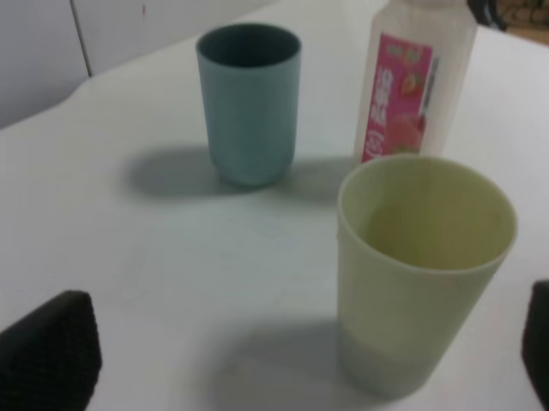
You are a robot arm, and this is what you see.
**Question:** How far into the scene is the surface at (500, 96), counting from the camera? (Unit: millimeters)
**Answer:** ~559 mm.

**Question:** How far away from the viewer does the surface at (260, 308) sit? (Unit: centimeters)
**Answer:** ~35.3 cm.

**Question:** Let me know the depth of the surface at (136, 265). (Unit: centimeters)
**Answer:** ~37.8 cm.

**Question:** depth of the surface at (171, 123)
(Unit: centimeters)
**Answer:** ~52.8 cm.

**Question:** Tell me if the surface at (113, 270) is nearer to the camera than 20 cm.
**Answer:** Nope.

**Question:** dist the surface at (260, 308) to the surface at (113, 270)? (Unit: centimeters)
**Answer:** ~11.0 cm.

